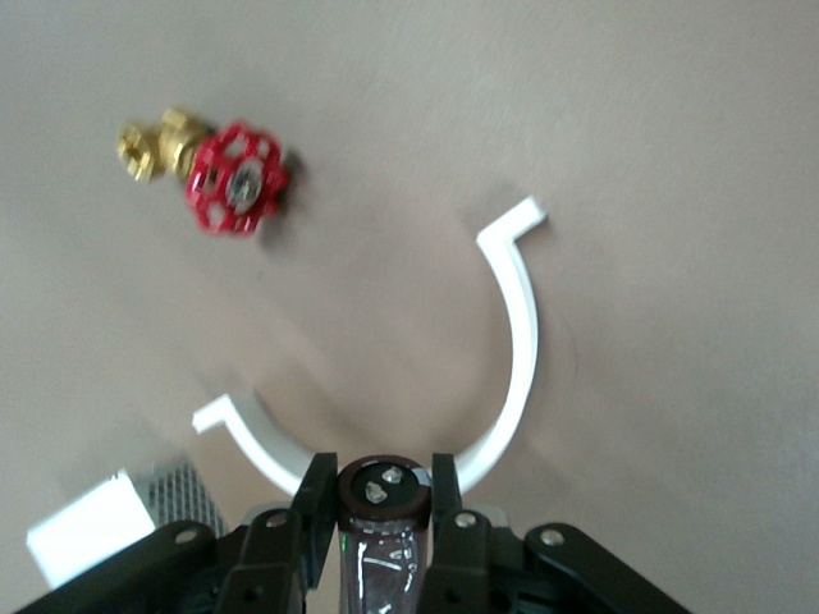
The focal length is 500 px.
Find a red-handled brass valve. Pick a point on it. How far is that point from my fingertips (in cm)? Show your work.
Where the fingertips would meet: at (382, 499), depth ≈ 16.4 cm
Red-handled brass valve: at (229, 177), depth ≈ 20.7 cm
Ahead = object depth − fingertip depth = 20.7 − 16.4 = 4.3 cm
Right of the fingertips ≈ -6.7 cm
Down from the fingertips ≈ -11.9 cm
Straight-line distance = √(ahead² + right² + down²) = √(4.3² + (-6.7)² + (-11.9)²) = 14.3 cm
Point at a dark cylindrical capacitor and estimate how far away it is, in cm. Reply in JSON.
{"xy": [381, 496], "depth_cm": 14.1}
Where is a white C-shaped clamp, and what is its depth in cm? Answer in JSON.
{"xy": [518, 334], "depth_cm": 19.4}
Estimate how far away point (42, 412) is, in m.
0.320
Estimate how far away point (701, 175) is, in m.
0.188
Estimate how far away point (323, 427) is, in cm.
25.6
